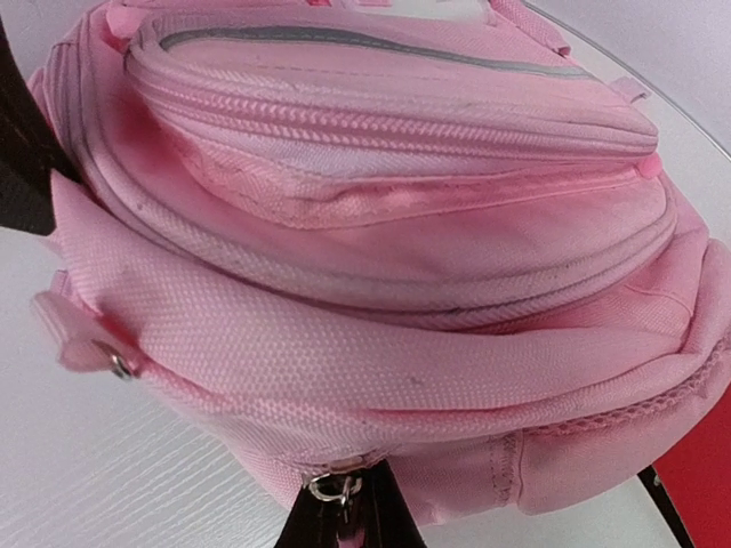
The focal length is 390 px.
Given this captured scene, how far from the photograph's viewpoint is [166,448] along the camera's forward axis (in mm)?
166

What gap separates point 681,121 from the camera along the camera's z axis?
0.272m

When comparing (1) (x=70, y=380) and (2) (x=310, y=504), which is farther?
(1) (x=70, y=380)

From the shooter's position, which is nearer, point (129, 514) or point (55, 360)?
point (129, 514)

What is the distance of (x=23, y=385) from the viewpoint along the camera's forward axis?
17.6 centimetres

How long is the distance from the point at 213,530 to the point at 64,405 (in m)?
0.111

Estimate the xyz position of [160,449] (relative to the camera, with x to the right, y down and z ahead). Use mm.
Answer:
(-97, 86, 165)

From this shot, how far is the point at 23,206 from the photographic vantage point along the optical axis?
0.206 feet

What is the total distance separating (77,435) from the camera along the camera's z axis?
0.543ft

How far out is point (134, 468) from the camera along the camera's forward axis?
0.160m

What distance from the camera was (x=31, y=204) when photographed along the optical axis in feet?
0.208

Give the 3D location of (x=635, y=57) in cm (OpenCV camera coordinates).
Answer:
(31.2, -24.4, 31.7)

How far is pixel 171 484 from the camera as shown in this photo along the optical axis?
15.7cm

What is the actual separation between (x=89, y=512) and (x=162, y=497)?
4.9 centimetres

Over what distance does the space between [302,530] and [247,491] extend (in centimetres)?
11.5

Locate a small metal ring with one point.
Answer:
[331,489]

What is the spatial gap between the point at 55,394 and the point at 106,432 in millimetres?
46

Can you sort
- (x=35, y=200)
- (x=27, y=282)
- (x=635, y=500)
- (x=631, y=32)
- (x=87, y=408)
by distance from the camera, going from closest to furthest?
(x=35, y=200), (x=635, y=500), (x=87, y=408), (x=27, y=282), (x=631, y=32)
